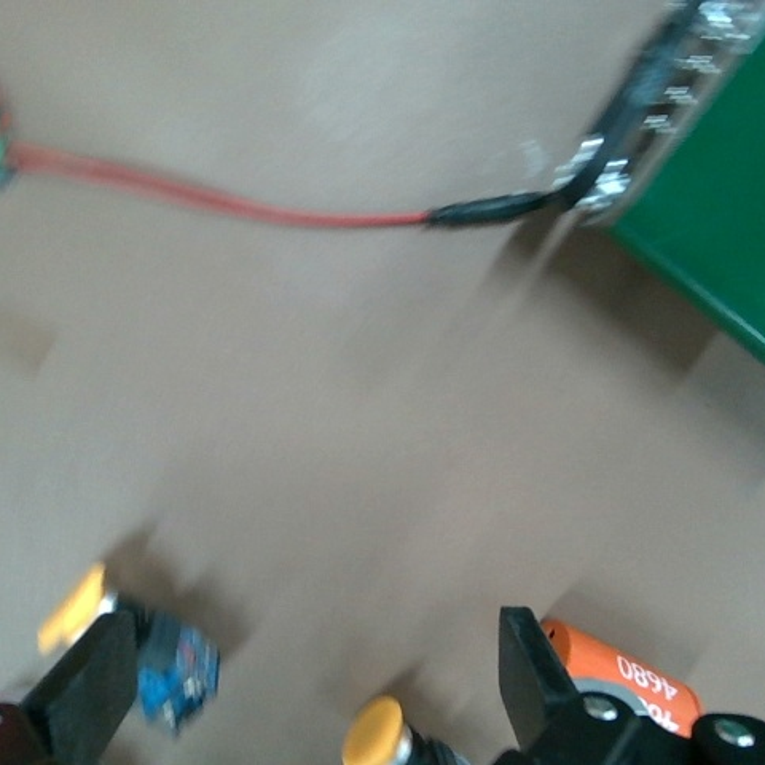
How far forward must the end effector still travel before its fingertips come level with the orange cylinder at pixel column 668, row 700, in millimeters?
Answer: Roughly 119 millimetres.
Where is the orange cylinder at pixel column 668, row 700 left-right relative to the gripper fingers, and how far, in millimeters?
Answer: Right: 157 millimetres.
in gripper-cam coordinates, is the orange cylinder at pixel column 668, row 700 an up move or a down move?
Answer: Down.
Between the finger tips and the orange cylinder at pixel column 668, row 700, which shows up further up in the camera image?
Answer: The finger tips.
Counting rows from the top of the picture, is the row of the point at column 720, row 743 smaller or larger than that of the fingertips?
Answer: Larger.
